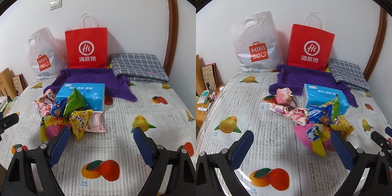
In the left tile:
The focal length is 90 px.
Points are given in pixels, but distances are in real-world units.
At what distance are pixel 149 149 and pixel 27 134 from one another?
32.6 centimetres

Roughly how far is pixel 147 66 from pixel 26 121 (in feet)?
2.242

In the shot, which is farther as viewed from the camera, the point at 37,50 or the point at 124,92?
the point at 37,50

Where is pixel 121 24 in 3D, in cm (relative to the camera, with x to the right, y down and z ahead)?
(13.7, -46.8, 43.3)

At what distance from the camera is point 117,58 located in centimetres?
54.2

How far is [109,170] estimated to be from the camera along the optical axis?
0.512 ft

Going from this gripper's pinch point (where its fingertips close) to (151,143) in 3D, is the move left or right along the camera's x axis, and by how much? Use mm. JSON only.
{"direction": "right", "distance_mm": 44}

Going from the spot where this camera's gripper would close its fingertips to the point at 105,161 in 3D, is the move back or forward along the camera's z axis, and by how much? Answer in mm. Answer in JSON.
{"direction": "forward", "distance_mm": 47}

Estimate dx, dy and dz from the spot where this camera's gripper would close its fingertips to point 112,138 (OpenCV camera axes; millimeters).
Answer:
(30, 59, 94)

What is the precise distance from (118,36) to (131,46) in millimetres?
108

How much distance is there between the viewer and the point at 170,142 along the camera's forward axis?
184 mm

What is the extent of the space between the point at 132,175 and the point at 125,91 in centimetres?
27.9

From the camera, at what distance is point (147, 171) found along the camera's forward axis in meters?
0.139

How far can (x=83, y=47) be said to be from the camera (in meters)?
0.449

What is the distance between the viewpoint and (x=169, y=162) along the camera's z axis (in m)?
0.048

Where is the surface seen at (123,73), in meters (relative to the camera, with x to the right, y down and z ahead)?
(0.122, -0.122, 0.427)

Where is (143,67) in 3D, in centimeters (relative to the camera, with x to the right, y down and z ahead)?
(27.4, -18.8, 49.5)

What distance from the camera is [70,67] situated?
1.747 ft

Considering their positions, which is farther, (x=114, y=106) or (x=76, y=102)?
(x=114, y=106)

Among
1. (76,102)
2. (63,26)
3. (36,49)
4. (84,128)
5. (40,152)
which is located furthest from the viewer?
(63,26)

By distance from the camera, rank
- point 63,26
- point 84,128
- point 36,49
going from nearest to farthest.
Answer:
point 84,128
point 36,49
point 63,26

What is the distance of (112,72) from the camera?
1.635 ft

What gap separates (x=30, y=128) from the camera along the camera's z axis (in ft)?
0.779

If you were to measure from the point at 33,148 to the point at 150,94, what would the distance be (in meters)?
0.481

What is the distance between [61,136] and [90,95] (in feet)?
0.640

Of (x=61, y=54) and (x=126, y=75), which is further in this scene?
(x=61, y=54)

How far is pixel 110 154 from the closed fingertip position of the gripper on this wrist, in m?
0.109
